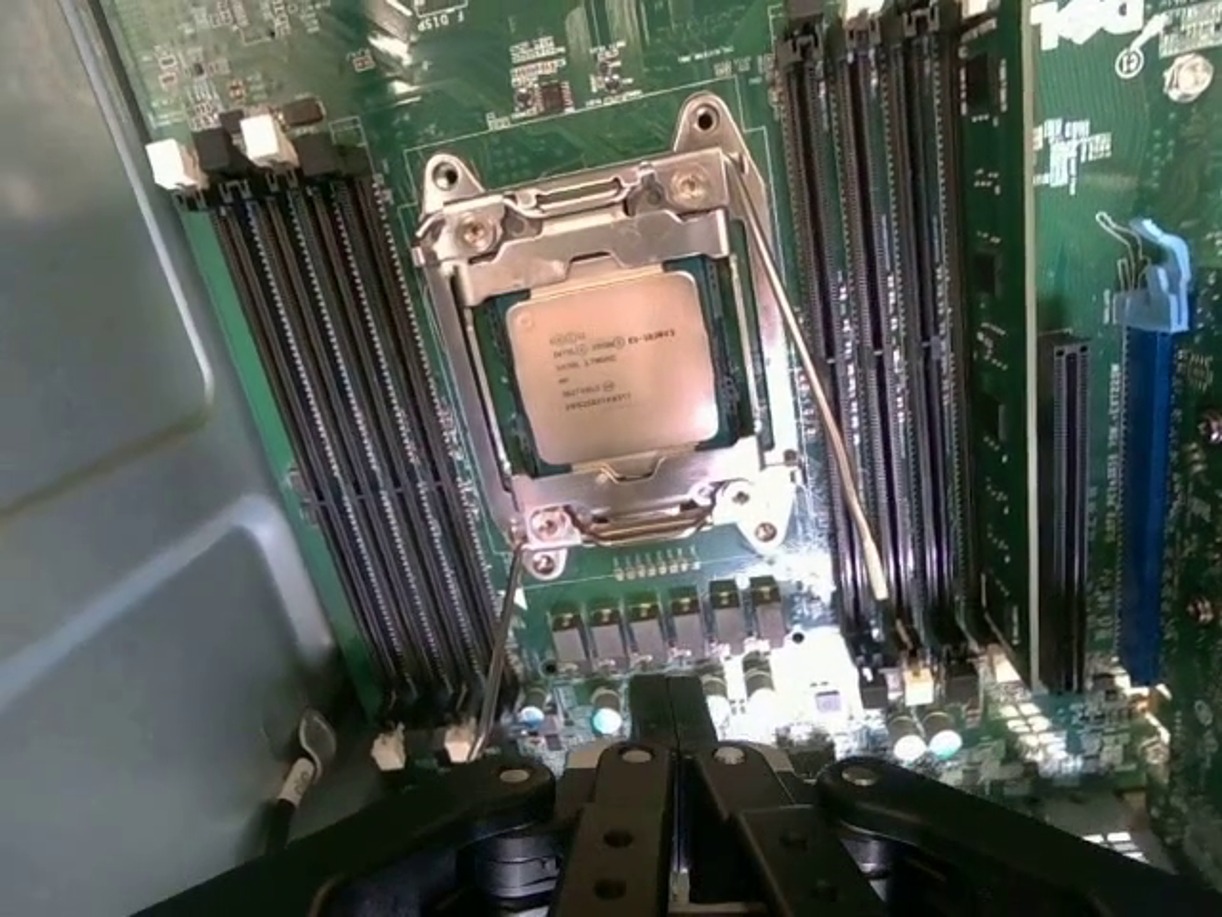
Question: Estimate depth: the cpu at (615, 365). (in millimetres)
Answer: about 166 mm

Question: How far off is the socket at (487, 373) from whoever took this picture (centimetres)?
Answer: about 17 cm

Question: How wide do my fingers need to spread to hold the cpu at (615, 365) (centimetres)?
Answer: about 4 cm

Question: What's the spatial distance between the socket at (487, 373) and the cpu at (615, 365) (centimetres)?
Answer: about 3 cm

